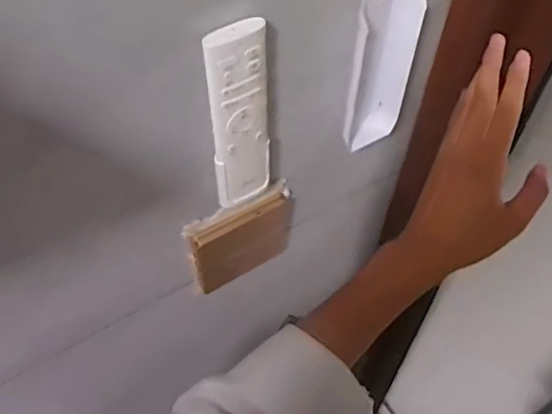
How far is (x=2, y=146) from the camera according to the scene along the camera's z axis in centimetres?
29.3

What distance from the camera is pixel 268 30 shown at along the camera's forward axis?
33.5cm

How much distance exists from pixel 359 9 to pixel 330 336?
0.763 ft

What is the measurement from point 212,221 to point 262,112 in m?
0.111

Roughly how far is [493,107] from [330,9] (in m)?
0.139

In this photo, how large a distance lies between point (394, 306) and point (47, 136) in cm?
26.7

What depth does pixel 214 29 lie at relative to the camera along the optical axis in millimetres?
312

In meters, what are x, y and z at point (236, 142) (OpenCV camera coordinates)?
(-0.026, -0.042, 0.369)

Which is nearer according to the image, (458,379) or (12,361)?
(12,361)

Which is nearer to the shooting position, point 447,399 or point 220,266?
point 220,266

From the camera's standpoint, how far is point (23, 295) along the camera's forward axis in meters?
0.375

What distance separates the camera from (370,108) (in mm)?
454

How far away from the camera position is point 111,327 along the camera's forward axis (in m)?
0.472

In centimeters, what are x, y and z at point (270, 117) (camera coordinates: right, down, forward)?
(-0.4, -6.3, 39.3)

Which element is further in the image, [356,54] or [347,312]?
[347,312]

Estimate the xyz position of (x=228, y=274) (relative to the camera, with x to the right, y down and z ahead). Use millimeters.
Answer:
(-44, 62, 513)

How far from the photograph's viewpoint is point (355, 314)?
0.422 meters

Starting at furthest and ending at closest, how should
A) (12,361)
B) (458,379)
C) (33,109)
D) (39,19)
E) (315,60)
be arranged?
(458,379) → (12,361) → (315,60) → (33,109) → (39,19)

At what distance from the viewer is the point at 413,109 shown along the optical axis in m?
0.502

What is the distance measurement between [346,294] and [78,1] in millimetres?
277

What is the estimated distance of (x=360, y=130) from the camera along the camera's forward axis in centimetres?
46.1

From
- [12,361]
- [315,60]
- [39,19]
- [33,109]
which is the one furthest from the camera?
[12,361]

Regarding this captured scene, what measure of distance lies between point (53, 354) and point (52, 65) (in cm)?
26.2
